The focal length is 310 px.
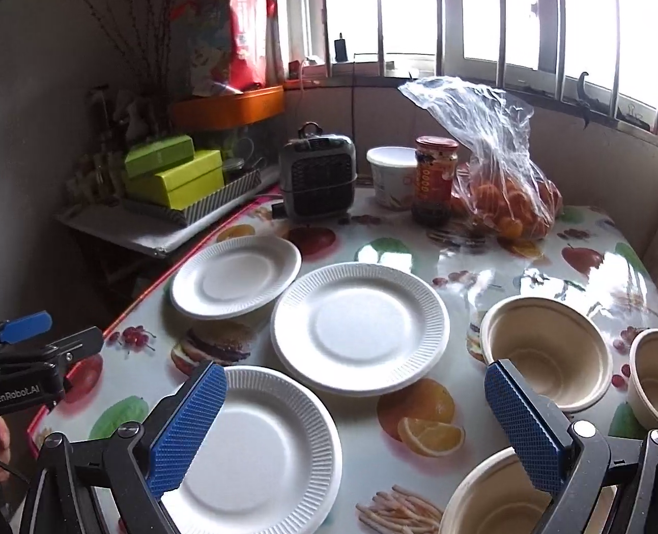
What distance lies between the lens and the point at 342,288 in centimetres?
35.5

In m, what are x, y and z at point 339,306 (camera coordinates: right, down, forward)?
(0.011, 0.042, 0.334)

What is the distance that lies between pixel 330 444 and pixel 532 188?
457 mm

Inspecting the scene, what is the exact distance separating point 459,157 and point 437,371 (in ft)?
1.496

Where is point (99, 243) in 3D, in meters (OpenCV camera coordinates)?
(-0.800, -0.084, 0.873)

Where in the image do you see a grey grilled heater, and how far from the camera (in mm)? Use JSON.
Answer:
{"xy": [319, 181], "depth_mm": 462}

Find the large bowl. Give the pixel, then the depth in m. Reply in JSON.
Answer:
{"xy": [545, 351], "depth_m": 0.246}

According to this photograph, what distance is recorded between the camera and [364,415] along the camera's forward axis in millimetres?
235

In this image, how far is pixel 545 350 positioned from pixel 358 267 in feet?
0.756

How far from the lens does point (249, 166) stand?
0.739 meters

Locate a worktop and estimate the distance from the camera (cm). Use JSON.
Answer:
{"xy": [487, 277], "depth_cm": 36.2}

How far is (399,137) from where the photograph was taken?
0.695 m

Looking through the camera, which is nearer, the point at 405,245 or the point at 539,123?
the point at 405,245

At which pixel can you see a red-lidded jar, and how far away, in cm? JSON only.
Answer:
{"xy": [433, 181], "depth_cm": 43.4}

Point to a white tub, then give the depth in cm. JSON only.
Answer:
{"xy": [393, 176], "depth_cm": 49.3}

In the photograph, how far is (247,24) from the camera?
0.573 m

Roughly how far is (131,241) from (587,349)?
2.384 ft

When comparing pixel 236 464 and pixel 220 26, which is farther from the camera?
pixel 220 26

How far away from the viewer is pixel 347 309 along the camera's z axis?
1.079 feet

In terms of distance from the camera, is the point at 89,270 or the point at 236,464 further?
the point at 89,270

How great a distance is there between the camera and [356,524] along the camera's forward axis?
0.161 m

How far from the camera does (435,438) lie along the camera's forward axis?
0.209m
